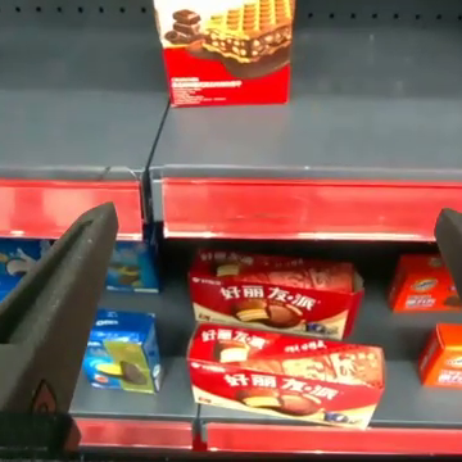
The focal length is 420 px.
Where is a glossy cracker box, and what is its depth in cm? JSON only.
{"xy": [267, 372], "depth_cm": 49.3}
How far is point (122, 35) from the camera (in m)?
0.455
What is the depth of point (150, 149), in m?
0.299
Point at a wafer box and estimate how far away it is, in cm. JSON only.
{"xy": [223, 36], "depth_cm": 30.3}
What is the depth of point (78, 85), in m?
0.373
